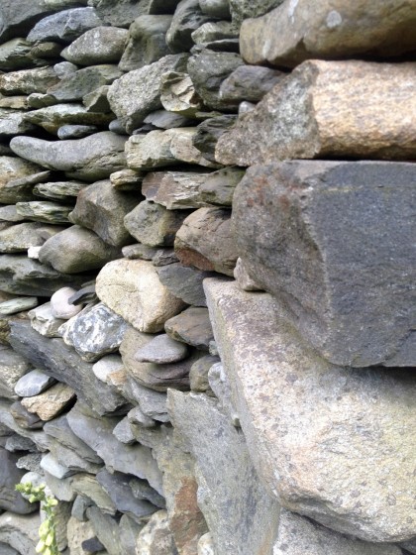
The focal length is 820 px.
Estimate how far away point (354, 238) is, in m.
1.244
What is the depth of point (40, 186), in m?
2.162
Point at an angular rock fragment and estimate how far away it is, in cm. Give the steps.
Position in the image: (137, 294)
Opposite edges: (103, 269), (170, 317)
Apparent span = √((170 − 103)² + (317 − 269)²) = 82 px
Actual span ≈ 19.4 cm
Distance = focal length × actual span ÷ apparent span = 820 × 19.4 ÷ 82 = 194.0 cm
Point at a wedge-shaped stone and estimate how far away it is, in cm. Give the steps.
Position in the image: (75, 154)
Opposite edges: (12, 150), (124, 158)
Apparent span = √((124 − 12)² + (158 − 150)²) = 112 px
Actual span ≈ 27.7 cm
Distance = focal length × actual span ÷ apparent span = 820 × 27.7 ÷ 112 = 202.8 cm
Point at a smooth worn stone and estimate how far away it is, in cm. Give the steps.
Position in the image: (64, 368)
Opposite edges: (12, 327), (121, 408)
Apparent span = √((121 − 12)² + (408 − 327)²) = 136 px
Actual span ≈ 36.1 cm
Distance = focal length × actual span ÷ apparent span = 820 × 36.1 ÷ 136 = 217.7 cm
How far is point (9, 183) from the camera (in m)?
2.261
